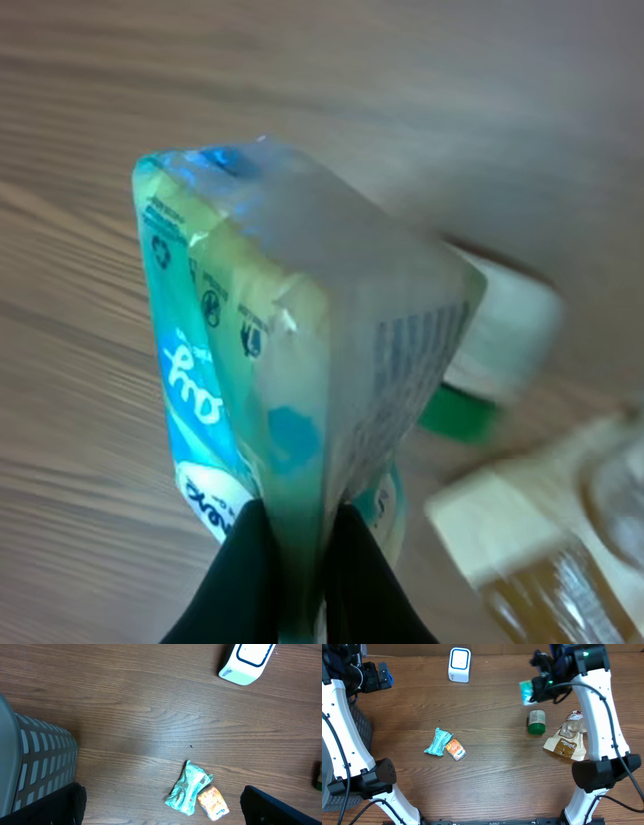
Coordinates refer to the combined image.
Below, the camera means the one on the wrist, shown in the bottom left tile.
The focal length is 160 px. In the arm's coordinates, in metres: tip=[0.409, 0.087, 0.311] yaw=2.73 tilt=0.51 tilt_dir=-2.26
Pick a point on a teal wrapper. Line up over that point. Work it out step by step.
Teal wrapper: pixel (187, 787)
Where the gripper would land: (142, 752)
Error right in the image ≈ 0.108 m
Error up in the image ≈ -0.083 m
Image right, in the arm's axes = (cos(yaw), sin(yaw)) = (cos(2.73), sin(2.73)) = (-0.916, 0.400)
Image up, in the arm's axes = (-sin(yaw), cos(yaw)) = (-0.400, -0.916)
Move = error right × image right + error up × image up = 0.108 × (-0.916, 0.400) + (-0.083) × (-0.400, -0.916) = (-0.066, 0.119) m
Goal = tip + move = (0.409, 0.087) + (-0.066, 0.119) = (0.343, 0.206) m
Length of the move = √((-0.066)² + 0.119²) = 0.136 m
Lined up to begin with (within 0.02 m)? 0.136 ≥ 0.02, so no
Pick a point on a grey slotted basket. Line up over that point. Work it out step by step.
Grey slotted basket: pixel (41, 759)
Where the gripper would land: (142, 752)
Error right in the image ≈ -0.129 m
Error up in the image ≈ 0.006 m, ignoring height (the point only appears below the landing spot because of the viewpoint)
Image right, in the arm's axes = (cos(yaw), sin(yaw)) = (cos(2.73), sin(2.73)) = (-0.916, 0.400)
Image up, in the arm's axes = (-sin(yaw), cos(yaw)) = (-0.400, -0.916)
Move = error right × image right + error up × image up = -0.129 × (-0.916, 0.400) + 0.006 × (-0.400, -0.916) = (0.116, -0.057) m
Goal = tip + move = (0.409, 0.087) + (0.116, -0.057) = (0.525, 0.030) m
Length of the move = √(0.116² + (-0.057)²) = 0.129 m
Lined up to begin with (within 0.02 m)? 0.129 ≥ 0.02, so no
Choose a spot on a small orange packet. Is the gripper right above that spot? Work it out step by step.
Small orange packet: pixel (213, 802)
Where the gripper would land: (142, 752)
Error right in the image ≈ 0.173 m
Error up in the image ≈ -0.123 m
Image right, in the arm's axes = (cos(yaw), sin(yaw)) = (cos(2.73), sin(2.73)) = (-0.916, 0.400)
Image up, in the arm's axes = (-sin(yaw), cos(yaw)) = (-0.400, -0.916)
Move = error right × image right + error up × image up = 0.173 × (-0.916, 0.400) + (-0.123) × (-0.400, -0.916) = (-0.109, 0.182) m
Goal = tip + move = (0.409, 0.087) + (-0.109, 0.182) = (0.300, 0.269) m
Length of the move = √((-0.109)² + 0.182²) = 0.212 m
Lined up (within 0.02 m)? 0.212 ≥ 0.02, so no
